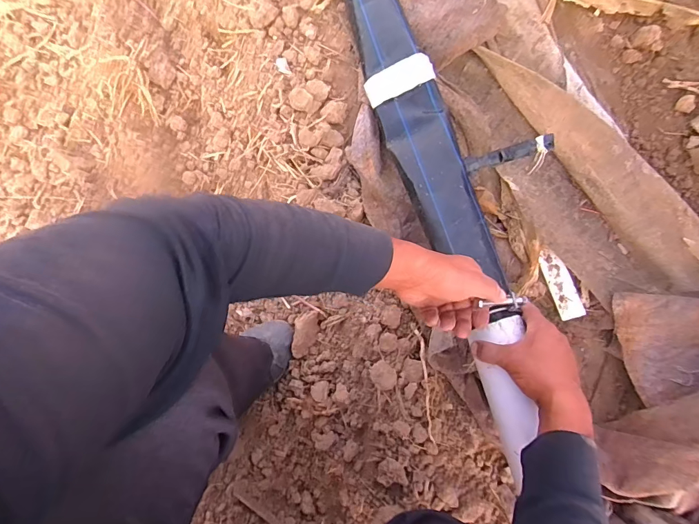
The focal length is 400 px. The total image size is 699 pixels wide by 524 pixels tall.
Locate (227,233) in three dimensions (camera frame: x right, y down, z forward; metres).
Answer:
(-0.085, -0.020, 0.287)

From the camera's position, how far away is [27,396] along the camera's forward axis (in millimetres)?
157

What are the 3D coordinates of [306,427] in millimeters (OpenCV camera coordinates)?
(-70, 281, 684)

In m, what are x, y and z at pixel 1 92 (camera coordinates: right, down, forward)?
(-0.751, -0.368, 0.921)

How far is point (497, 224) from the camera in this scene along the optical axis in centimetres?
67.2

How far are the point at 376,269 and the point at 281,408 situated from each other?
430mm

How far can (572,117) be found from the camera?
2.125ft

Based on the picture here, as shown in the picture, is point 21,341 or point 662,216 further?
point 662,216

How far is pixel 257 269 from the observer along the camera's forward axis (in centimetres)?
31.2

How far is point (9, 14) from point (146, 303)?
3.752 ft

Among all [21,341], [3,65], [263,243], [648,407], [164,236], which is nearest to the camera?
[21,341]

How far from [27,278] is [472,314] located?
41.6cm

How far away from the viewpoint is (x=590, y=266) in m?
0.624

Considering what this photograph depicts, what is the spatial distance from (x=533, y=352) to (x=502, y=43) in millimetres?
627

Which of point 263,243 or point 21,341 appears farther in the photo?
point 263,243

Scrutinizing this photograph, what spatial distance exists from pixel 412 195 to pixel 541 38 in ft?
1.344

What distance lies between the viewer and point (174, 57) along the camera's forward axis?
2.989 ft

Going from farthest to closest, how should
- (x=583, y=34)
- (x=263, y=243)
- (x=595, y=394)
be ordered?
(x=583, y=34) → (x=595, y=394) → (x=263, y=243)

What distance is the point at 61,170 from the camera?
0.836m

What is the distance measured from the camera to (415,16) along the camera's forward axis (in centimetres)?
76.5

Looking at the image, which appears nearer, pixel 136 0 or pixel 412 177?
pixel 412 177

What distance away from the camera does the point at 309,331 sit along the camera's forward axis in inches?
27.55

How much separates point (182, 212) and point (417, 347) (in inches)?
17.97
